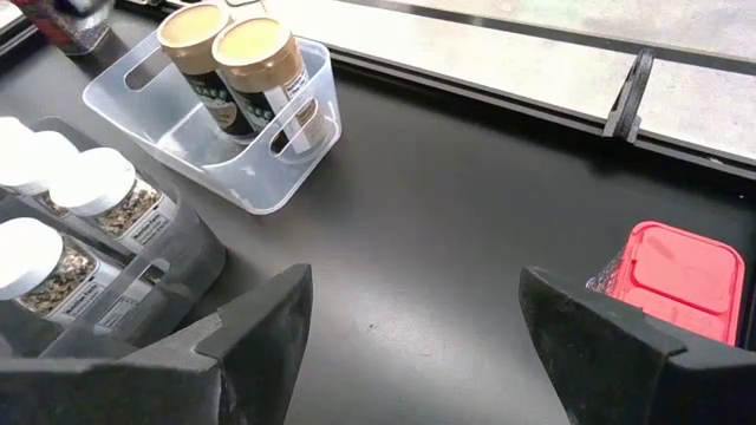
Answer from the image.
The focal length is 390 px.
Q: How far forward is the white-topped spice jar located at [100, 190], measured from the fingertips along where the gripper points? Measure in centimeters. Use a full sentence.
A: Along the tool axis, the white-topped spice jar located at [100, 190] sits beyond the tool tip by 12.4 centimeters.
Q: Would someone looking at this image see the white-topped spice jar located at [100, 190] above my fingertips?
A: Yes.
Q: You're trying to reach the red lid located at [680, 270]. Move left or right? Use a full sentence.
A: With respect to the fingers, the red lid located at [680, 270] is located on the right.
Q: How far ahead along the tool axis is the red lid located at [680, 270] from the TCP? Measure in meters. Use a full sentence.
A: For the fingertips to be even with the red lid located at [680, 270], the arm must advance 0.068 meters.
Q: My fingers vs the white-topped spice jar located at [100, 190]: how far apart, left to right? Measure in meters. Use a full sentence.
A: The lateral offset of the white-topped spice jar located at [100, 190] from the gripper fingertips is 0.178 meters to the left.
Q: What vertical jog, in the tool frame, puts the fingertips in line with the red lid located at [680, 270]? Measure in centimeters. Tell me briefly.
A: You'd move 3.4 centimeters down.
